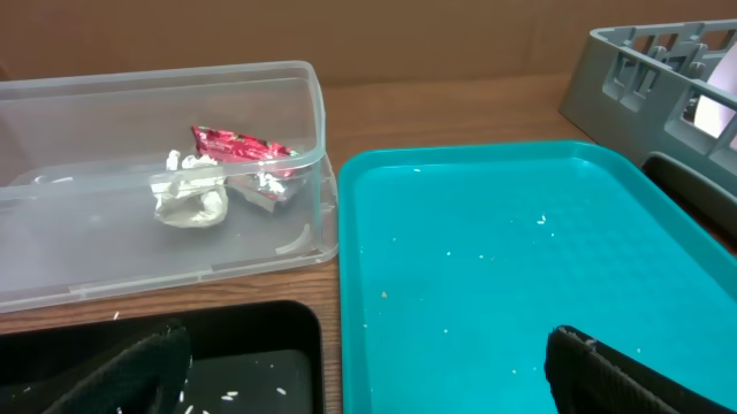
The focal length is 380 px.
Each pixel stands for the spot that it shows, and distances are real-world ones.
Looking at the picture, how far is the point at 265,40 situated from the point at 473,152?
356mm

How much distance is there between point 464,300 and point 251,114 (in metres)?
0.279

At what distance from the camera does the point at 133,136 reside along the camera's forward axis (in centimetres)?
38.6

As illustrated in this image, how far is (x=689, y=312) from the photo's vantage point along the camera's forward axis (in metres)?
0.264

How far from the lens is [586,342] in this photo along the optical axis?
8.1 centimetres

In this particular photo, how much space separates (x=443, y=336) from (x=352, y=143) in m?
0.271

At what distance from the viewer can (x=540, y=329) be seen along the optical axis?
0.255 metres

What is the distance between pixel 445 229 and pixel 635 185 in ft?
0.672

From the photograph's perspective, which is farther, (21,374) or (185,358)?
(21,374)

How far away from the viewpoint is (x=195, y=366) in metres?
0.238

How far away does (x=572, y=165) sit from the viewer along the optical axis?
406 mm

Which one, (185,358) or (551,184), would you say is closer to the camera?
(185,358)

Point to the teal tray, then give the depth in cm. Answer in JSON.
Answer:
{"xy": [518, 265], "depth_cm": 29.8}

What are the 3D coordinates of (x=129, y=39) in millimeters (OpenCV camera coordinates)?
(-348, -244, 536)

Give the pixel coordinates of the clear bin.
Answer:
(162,185)

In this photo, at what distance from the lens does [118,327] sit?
0.216 metres

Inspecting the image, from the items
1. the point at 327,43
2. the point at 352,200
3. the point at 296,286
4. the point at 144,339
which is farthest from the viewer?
the point at 327,43

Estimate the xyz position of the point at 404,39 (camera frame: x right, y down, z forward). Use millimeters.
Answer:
(53, -255, 565)

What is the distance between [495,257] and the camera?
306 mm
